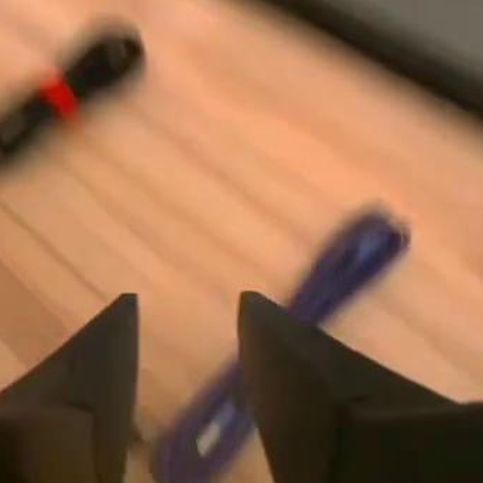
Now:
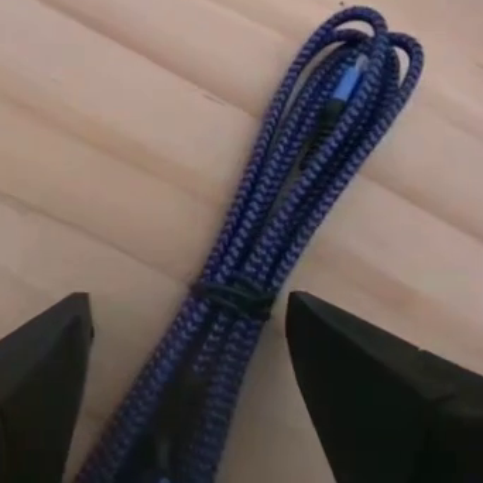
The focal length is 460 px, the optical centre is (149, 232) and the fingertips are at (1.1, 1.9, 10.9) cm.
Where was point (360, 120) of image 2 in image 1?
[366, 265]
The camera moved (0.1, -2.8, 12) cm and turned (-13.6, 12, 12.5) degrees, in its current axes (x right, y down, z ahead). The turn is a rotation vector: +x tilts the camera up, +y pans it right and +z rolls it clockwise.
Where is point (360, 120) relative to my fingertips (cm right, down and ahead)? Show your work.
Match in image 1: (366, 265)
Lens distortion: small
Without the rotation = (366, 265) rotated by (13.6, -12, -12.5) degrees = (251, 122)
Shift in x = 251 - 360 = -109 px
Pixels from centre = 251 - 149 = 102 px
Depth = (focal length · move right - pixels from centre · move ahead) / shift = (460 · 0.1 - 102 · 12) / (-109) = (46 - 1224) / (-109) = -1178 / (-109) = 10.8 cm
Right of the camera = (x - centre x) · depth / focal length = (360 - 149) · 10.8 / 460 = 5.0 cm
Down from the camera = (y - centre y) · depth / focal length = (120 - 232) · 10.8 / 460 = -2.6 cm
From the fingertips = (right, down, depth) - fingertips = (5.0, -2.6, 10.8) - (1.1, 1.9, 10.9) = (3.9, -4.5, -0.1) cm
Is that point where the fingertips would close? no
